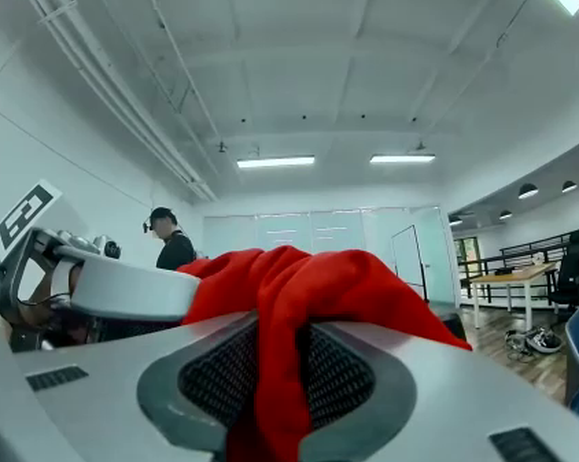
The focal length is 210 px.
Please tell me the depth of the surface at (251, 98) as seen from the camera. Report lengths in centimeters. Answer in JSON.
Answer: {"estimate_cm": 278.0}
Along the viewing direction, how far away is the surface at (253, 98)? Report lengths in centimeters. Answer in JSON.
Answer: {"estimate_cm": 278.2}
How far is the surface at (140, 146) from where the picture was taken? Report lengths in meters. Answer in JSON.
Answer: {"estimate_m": 2.520}
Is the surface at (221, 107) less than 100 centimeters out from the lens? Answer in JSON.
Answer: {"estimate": false}
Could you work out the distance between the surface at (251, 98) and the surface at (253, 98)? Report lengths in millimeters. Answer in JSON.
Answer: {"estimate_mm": 22}
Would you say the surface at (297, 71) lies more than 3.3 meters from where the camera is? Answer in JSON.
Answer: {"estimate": false}
